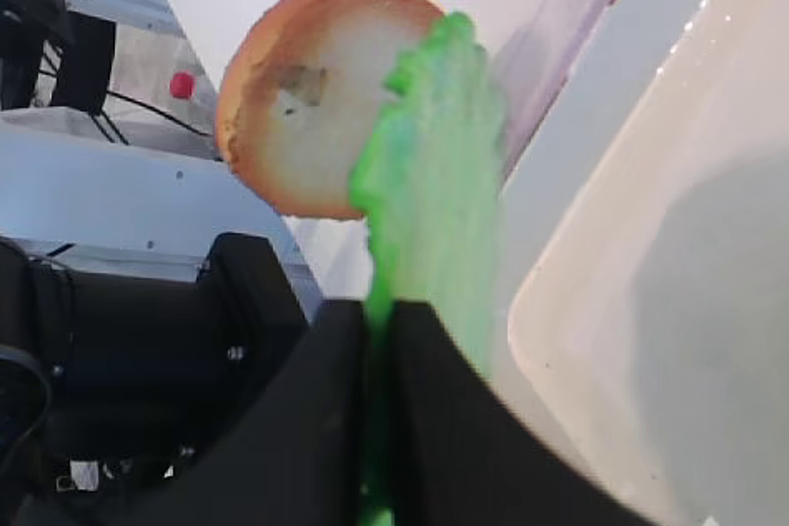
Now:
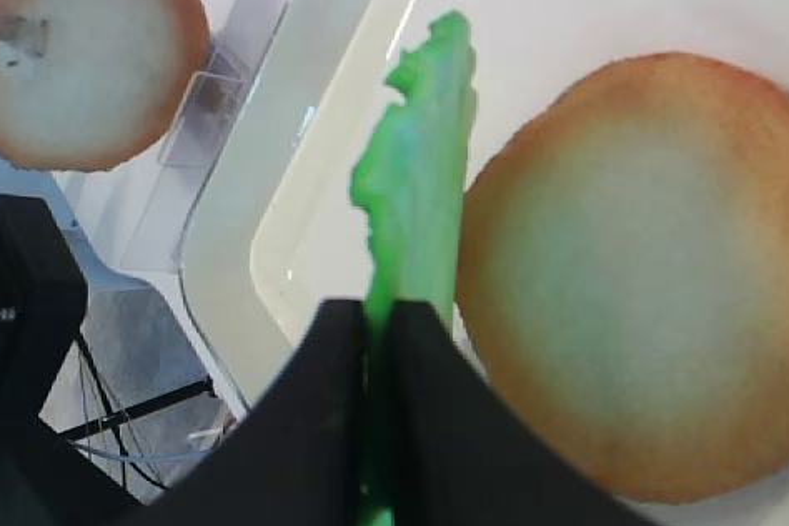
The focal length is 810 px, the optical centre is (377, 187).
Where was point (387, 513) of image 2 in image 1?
moved
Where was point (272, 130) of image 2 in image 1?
[547, 189]
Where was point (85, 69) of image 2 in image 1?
[353, 118]
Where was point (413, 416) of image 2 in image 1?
on the gripper
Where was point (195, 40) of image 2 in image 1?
hidden
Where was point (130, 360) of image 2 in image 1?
hidden
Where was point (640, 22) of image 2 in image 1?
out of view
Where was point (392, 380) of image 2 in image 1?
on the gripper
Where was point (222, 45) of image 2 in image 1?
hidden
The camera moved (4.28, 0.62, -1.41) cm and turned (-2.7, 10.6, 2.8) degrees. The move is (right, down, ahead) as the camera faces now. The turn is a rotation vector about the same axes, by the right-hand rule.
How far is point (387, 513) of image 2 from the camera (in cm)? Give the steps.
Same point in image 1: it moved, so can't triangulate
Depth by eye: about 12.0 cm
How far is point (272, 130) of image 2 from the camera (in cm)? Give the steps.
Same point in image 1: (547, 189)
Lens distortion: small
Without the rotation = (547, 189) rotated by (2.7, -10.6, -2.8) degrees = (394, 147)
Disparity in x = 394 - 272 = 122 px
Pixels from centre = 394 - 377 = 17 px
Depth = (focal length * move right - pixels from centre * move ahead) / disparity = (810 * 4.28 - 17 * (-1.41)) / 122 = (3466.8 - (-23.97)) / 122 = 3490.77 / 122 = 28.6 cm
